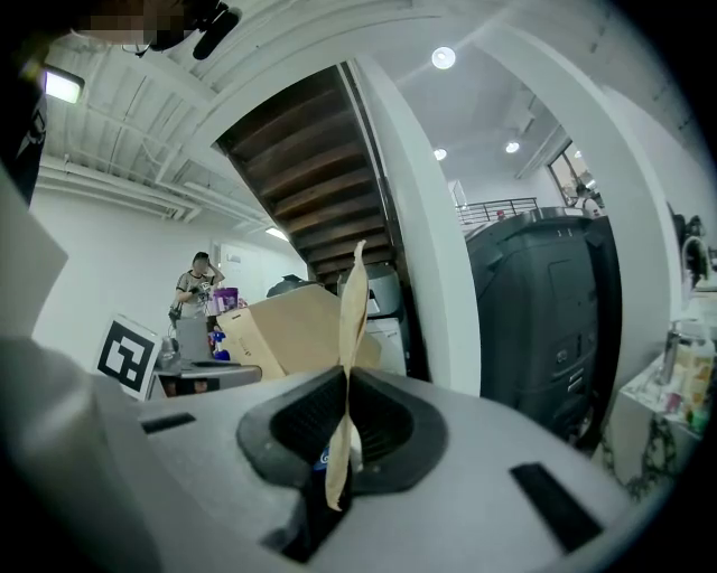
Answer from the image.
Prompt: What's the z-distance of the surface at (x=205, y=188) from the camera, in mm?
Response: 1416 mm

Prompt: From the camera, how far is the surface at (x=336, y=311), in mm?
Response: 687 mm

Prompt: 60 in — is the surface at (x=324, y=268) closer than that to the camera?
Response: no

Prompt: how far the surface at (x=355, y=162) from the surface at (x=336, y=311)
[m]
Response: 1.433 m

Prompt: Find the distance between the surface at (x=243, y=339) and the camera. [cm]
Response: 20.8 cm

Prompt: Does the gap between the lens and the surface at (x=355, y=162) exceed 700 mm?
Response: yes

